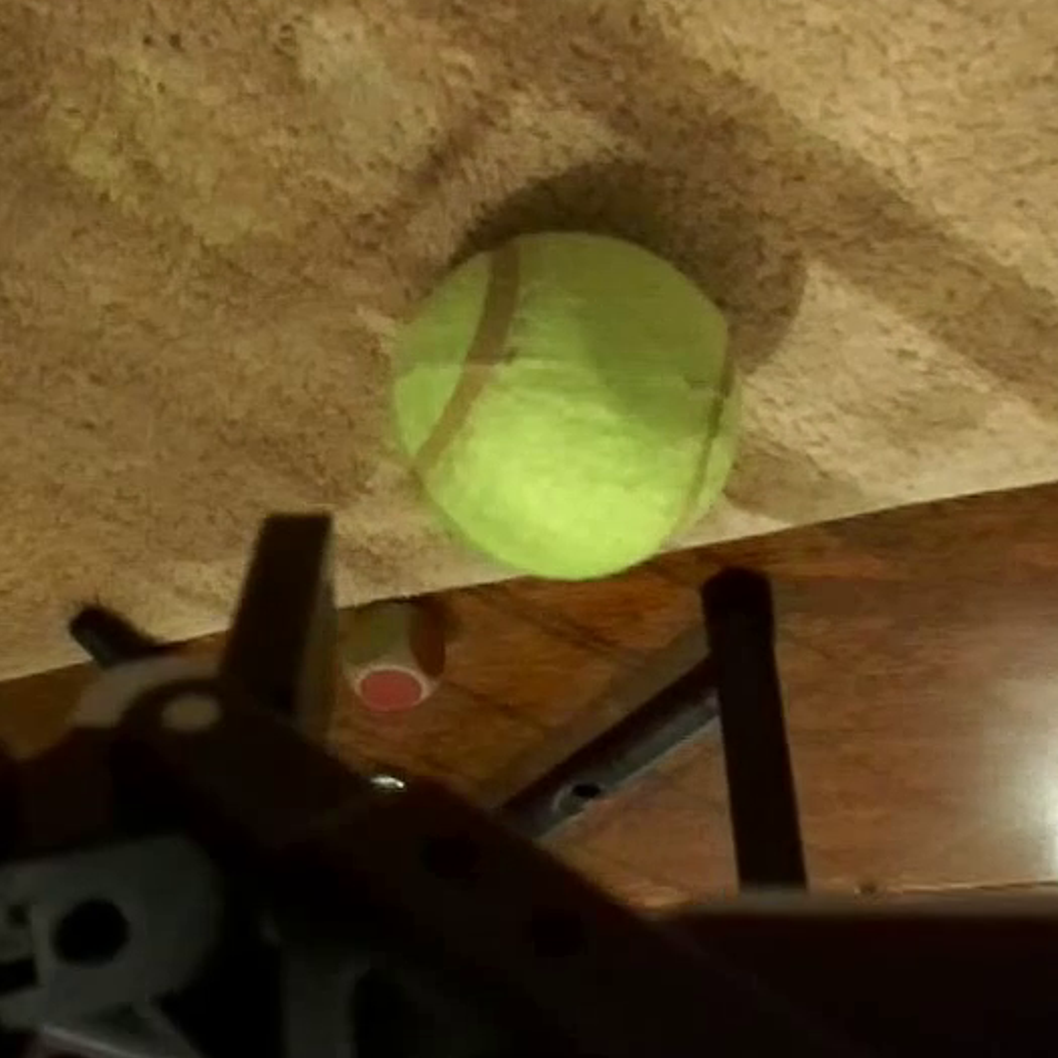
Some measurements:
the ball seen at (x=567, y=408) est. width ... 6 centimetres
